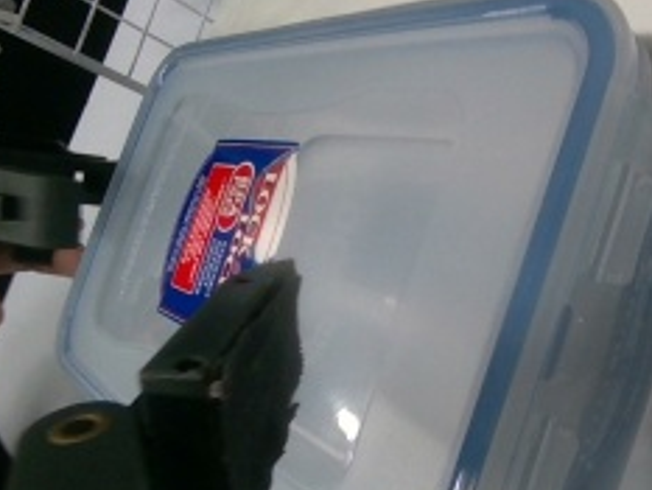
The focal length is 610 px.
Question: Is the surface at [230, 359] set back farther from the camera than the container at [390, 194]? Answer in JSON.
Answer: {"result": false}

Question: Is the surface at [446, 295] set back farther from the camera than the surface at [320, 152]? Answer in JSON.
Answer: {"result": false}

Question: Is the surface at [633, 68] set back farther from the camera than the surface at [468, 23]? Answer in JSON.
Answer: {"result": false}

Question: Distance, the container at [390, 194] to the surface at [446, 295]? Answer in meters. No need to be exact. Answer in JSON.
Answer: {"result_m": 0.03}

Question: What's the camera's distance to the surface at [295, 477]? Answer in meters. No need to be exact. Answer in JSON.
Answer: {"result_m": 0.12}

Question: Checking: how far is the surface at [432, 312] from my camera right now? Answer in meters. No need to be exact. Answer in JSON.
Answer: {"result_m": 0.10}

